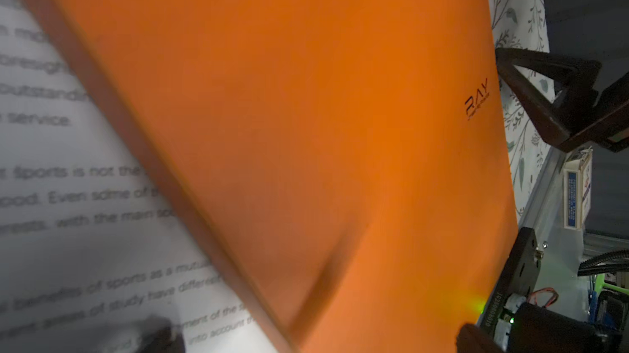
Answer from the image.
Question: To start with the rightmost of the two items in the image, which should the arm pick up, the files at (24, 189) or the small dark logo at (477, 99)?
a. the files b. the small dark logo
Answer: b

Question: If something were placed exactly halfway between the small dark logo at (477, 99) and the files at (24, 189), would it appear to the left of the small dark logo at (477, 99)?
a. yes b. no
Answer: a

Question: With a gradient filter shading the lower part of the frame, which of the folder at (308, 123) or the files at (24, 189) receives heavier shading?
a. the files b. the folder
Answer: a

Question: With only the camera's flash as light, would the folder at (308, 123) receive less flash light than the small dark logo at (477, 99)?
a. yes b. no
Answer: b

Question: Suppose you tipped the photo onto its side so its top edge faced right. Which of the small dark logo at (477, 99) or the files at (24, 189) would sit nearer the right edge?
a. the small dark logo b. the files
Answer: a

